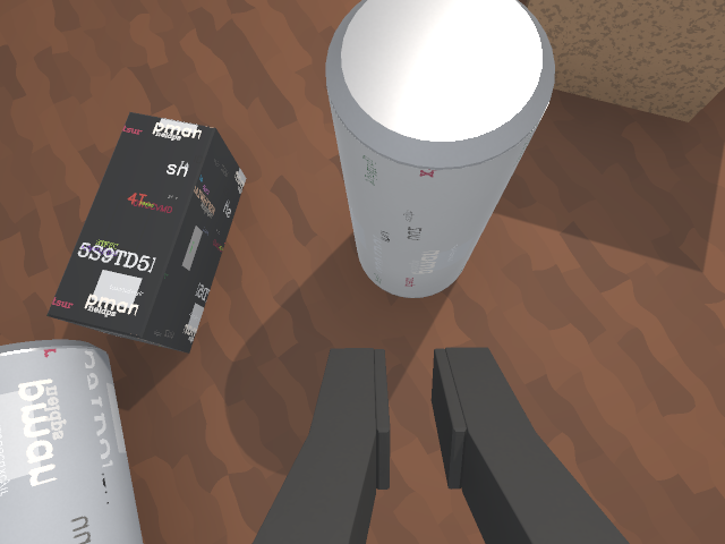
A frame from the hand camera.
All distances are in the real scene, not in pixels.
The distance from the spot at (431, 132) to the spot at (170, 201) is 5.2 inches.
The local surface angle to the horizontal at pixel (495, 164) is 90 degrees.
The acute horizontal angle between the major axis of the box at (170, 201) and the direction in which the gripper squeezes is 76 degrees.
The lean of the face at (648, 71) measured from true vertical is 0 degrees.
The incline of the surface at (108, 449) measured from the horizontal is 84 degrees.
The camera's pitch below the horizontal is 74 degrees.
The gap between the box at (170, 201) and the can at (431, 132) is 2.5 inches.
